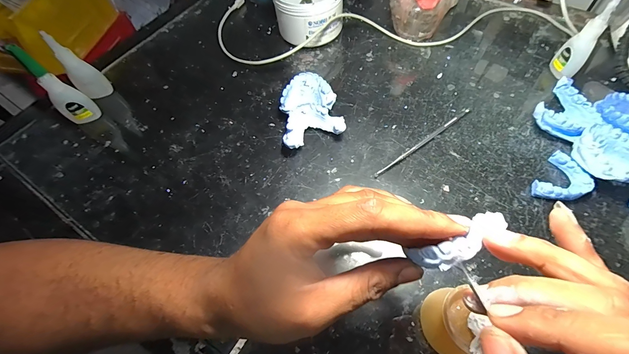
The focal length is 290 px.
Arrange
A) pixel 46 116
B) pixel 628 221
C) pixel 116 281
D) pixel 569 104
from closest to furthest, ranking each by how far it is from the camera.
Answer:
pixel 116 281 < pixel 628 221 < pixel 569 104 < pixel 46 116

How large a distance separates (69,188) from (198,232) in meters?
0.163

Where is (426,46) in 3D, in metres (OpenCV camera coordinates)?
(0.152, -0.177, 0.391)

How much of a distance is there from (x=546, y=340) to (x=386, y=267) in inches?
2.85

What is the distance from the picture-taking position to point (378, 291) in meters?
0.158

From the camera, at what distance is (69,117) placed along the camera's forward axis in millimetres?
354

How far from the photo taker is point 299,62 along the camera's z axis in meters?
0.390

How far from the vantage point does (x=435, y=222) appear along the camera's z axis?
5.62 inches

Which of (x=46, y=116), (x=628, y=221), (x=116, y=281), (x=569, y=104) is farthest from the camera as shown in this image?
(x=46, y=116)

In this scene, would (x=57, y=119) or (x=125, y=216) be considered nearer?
(x=125, y=216)

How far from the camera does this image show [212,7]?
46.3cm

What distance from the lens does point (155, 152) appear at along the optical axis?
1.091 ft

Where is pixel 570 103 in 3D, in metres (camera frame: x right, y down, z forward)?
(0.278, -0.080, 0.311)

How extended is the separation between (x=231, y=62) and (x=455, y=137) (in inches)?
11.75

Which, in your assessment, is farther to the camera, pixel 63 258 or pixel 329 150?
pixel 329 150

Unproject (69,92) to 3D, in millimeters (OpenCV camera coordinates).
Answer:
(-281, -97, 340)

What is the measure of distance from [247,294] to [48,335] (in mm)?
156

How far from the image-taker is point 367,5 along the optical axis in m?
0.447

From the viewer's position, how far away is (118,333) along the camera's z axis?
0.199 meters

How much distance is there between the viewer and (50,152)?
344 millimetres

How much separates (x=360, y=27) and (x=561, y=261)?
0.385 metres

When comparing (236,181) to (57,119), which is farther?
(57,119)

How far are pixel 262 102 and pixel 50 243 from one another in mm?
241
